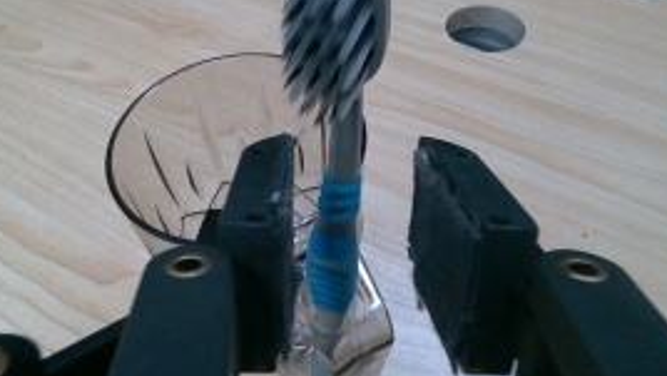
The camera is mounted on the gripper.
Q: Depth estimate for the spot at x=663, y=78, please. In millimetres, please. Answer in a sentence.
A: From the viewpoint of this photo, the spot at x=663, y=78 is 314 mm away.
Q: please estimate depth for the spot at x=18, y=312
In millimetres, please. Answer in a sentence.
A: The spot at x=18, y=312 has a depth from the camera of 236 mm.
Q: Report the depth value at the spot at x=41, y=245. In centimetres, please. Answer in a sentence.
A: From the lens, the spot at x=41, y=245 is about 26 cm away.
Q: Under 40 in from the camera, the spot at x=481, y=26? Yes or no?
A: Yes
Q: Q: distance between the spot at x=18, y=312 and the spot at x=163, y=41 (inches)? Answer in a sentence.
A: A string stretched from the spot at x=18, y=312 to the spot at x=163, y=41 would measure 8 in.
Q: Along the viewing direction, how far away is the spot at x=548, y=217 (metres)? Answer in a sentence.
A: From where the picture was taken, the spot at x=548, y=217 is about 0.26 m away.
